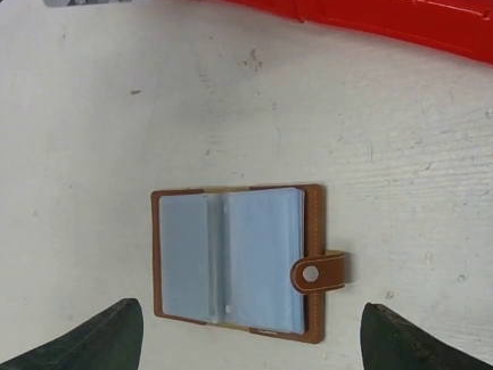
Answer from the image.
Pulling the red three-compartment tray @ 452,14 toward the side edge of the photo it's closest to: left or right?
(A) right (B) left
A

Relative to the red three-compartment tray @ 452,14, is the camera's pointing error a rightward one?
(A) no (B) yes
A

